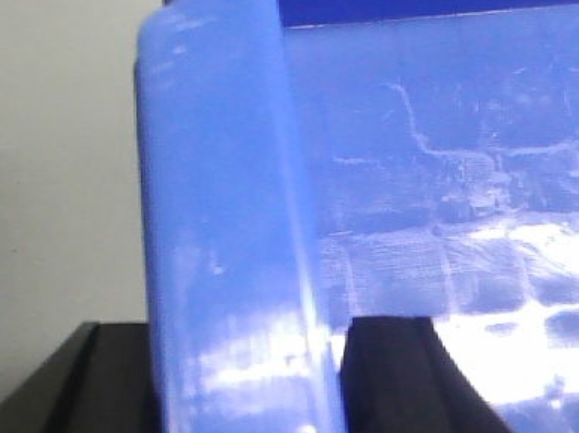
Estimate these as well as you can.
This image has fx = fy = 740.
Please estimate how far the blue bin seen at column 230, row 273 lies from the point at column 404, row 26. Reply in plain English.
About 24.3 cm, straight-line.
Would you say the blue bin seen at column 230, row 273 lies more than 10 cm from where the camera is? True or false?
false
whats closer to the camera the point at column 158, row 192 or the point at column 530, row 291
Reply in plain English.
The point at column 158, row 192, I think.
How far does the camera sit from the point at column 569, row 261? Reply in plain English.
28.0 cm.
Distance of the point at column 98, row 352 from camera < 5.7 cm? True or false?
false
Estimate how far from the lens the point at column 404, row 26 is. Reply in plain English.
About 30.7 cm from the camera.
Depth of the point at column 336, row 238 from the viewer? Reply in plain English.
I'd estimate 28.8 cm.
